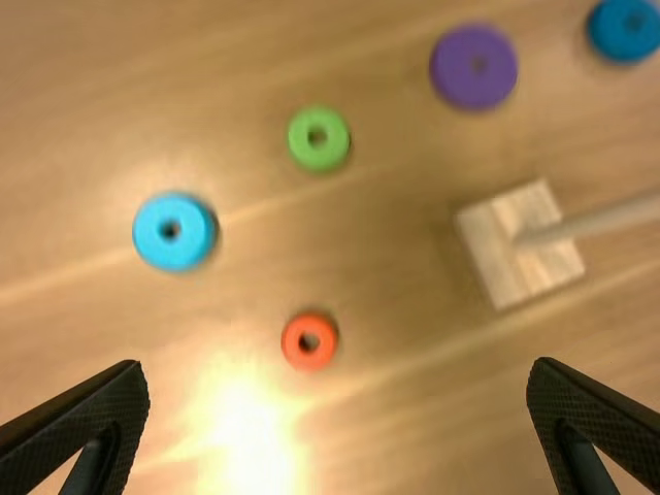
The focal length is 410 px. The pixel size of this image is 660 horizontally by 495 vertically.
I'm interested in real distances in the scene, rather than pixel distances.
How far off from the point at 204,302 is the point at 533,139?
1.045 feet

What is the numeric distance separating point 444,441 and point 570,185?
246 mm

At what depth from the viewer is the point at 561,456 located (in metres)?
0.07

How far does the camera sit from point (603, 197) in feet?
1.17

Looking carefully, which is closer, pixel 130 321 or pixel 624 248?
pixel 130 321

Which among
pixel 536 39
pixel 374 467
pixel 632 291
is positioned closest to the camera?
pixel 374 467

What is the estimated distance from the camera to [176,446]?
0.31m

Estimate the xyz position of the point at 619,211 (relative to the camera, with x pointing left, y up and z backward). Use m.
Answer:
(-0.150, 0.018, -0.209)

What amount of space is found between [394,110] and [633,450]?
33.4cm

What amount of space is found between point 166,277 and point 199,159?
0.10 meters

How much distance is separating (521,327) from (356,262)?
14.9 centimetres

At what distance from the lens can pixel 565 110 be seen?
36.4 cm

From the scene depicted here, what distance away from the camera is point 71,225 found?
0.33m

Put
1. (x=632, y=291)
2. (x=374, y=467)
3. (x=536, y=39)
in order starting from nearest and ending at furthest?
1. (x=374, y=467)
2. (x=632, y=291)
3. (x=536, y=39)

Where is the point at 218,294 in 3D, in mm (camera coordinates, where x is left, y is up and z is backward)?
(94, -40, -328)

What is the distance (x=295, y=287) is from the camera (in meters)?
0.33

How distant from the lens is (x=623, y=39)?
356mm

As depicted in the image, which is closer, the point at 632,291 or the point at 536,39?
the point at 632,291

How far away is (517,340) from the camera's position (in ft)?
1.10

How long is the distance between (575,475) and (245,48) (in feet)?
1.24

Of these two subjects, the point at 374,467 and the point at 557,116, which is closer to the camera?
the point at 374,467

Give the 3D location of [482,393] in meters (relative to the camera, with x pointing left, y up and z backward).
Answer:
(-0.121, -0.121, -0.328)

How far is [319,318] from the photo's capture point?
0.32m
